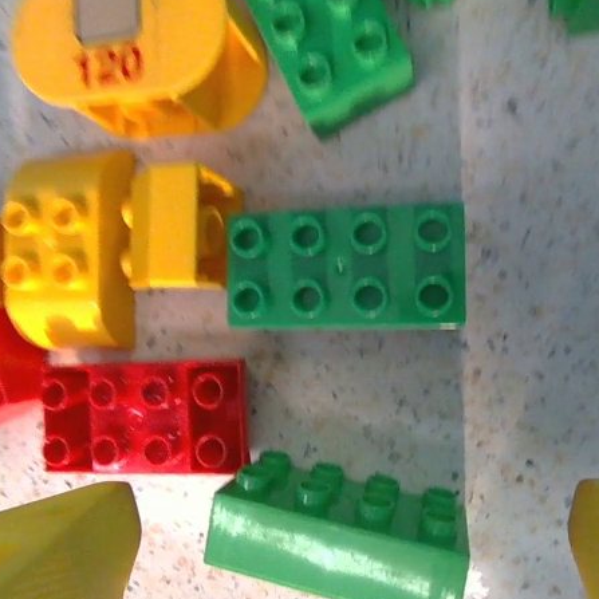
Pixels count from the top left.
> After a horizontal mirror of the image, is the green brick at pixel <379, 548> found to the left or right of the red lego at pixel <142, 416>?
Left
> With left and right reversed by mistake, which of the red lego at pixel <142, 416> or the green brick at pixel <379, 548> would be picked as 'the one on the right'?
The red lego
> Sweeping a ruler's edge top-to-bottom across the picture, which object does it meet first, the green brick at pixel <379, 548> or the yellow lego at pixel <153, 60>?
The yellow lego
